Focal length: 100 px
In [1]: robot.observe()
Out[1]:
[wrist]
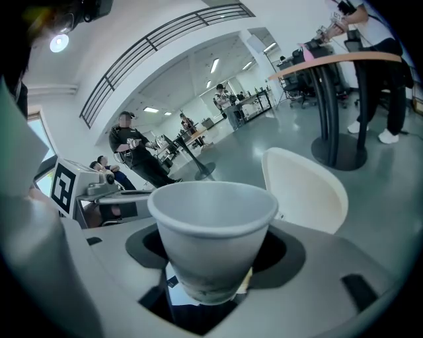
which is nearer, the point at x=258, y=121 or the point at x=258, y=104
The point at x=258, y=121.
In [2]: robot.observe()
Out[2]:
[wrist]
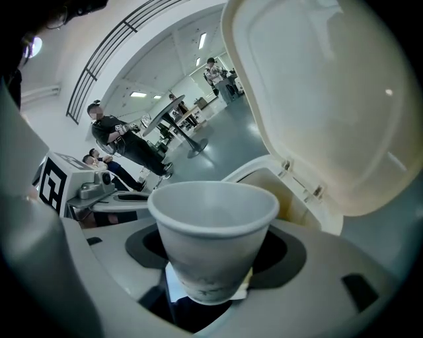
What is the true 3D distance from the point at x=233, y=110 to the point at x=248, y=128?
Around 0.97m.
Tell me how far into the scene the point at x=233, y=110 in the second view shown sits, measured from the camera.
Around 1.75m.
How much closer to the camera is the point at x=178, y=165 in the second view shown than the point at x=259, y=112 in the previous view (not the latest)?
0.71m.
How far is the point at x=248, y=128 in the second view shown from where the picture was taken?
Around 1.04m.
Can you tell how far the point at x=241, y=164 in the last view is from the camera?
Around 0.80m.
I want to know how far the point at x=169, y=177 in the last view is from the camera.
Around 1.62m.
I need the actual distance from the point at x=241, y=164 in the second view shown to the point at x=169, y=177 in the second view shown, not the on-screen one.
Around 1.29m.
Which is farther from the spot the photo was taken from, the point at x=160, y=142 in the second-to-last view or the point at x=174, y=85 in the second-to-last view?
The point at x=174, y=85 in the second-to-last view.
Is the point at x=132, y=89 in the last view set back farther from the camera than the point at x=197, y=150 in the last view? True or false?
True.
